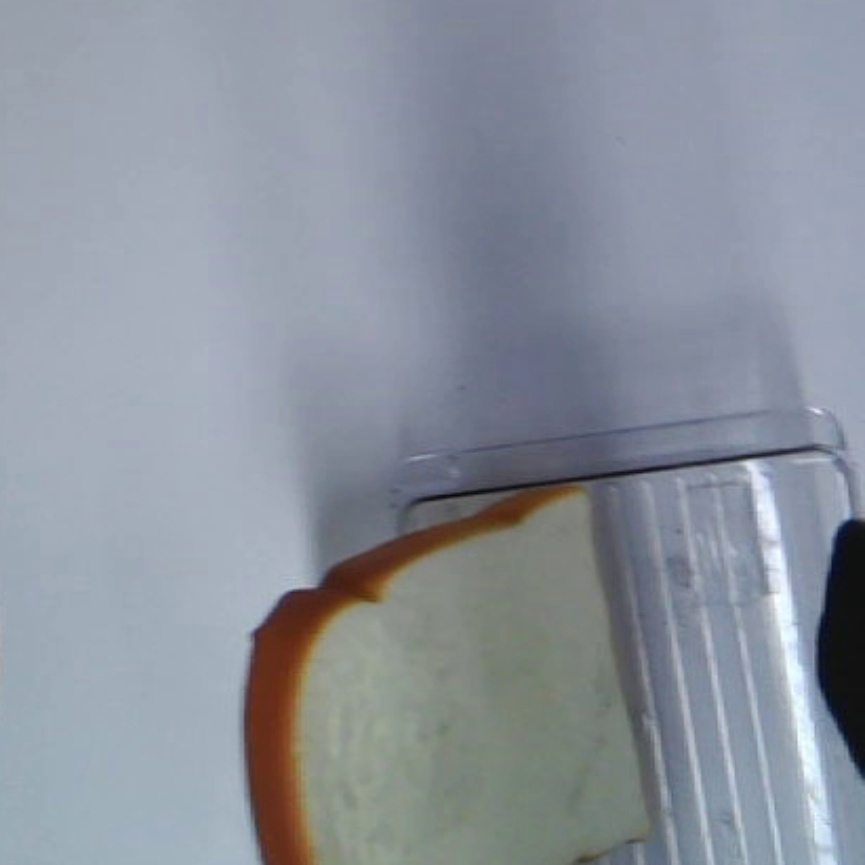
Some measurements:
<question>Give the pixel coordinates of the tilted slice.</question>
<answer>x=466, y=710</answer>
